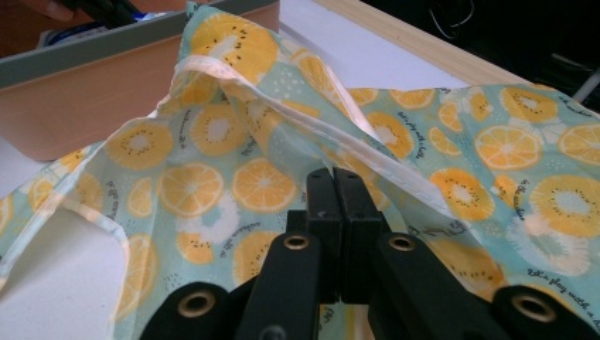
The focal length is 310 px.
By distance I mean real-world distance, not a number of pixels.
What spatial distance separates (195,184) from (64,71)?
0.376 ft

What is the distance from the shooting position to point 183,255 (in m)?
0.201

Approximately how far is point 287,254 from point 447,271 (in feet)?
0.107

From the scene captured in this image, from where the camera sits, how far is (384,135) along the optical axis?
266 mm

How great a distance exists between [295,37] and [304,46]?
2.3 cm

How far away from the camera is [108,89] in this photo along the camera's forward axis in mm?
231

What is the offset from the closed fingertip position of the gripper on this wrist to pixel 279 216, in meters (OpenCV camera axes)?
(-0.023, 0.027, 0.108)

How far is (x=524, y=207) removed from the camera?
223mm

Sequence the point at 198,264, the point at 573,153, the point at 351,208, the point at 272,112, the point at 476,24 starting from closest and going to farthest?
the point at 351,208 → the point at 272,112 → the point at 198,264 → the point at 573,153 → the point at 476,24

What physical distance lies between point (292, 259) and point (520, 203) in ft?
0.755

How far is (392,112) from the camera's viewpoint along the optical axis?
0.932ft

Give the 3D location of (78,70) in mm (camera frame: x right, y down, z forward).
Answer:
(-152, -68, 209)

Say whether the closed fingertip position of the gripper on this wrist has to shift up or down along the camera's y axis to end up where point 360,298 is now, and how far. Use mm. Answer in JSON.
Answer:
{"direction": "down", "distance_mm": 27}

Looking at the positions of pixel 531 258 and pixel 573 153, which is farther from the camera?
pixel 573 153

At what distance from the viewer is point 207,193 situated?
0.764 feet

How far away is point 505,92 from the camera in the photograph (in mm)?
288

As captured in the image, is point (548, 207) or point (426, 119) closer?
point (548, 207)

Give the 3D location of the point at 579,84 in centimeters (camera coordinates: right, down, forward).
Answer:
(126.1, -38.5, 137.7)

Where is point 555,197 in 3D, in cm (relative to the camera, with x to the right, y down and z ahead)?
(18.8, 2.0, 22.4)

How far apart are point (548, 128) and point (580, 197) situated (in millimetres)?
69

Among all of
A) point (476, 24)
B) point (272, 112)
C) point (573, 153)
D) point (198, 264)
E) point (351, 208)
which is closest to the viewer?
point (351, 208)

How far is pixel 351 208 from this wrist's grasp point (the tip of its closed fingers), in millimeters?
32

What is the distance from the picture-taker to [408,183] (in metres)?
0.137

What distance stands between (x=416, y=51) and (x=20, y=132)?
38.7cm

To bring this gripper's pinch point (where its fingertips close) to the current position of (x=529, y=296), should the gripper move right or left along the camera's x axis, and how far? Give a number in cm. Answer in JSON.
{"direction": "right", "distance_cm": 3.3}

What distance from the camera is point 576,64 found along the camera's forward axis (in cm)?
136.7

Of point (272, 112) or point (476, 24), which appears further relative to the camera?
point (476, 24)
